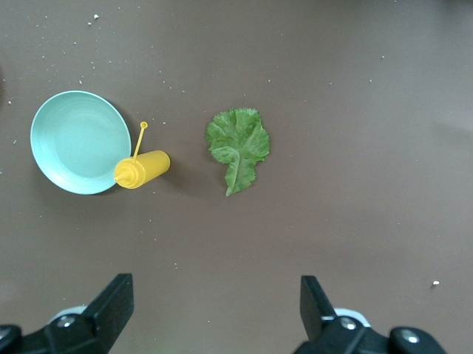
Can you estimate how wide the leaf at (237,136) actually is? 10.9 cm
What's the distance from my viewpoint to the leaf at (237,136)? 54.4 cm
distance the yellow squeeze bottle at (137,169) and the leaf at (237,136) 20.4 cm
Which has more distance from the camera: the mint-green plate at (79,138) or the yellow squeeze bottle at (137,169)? the mint-green plate
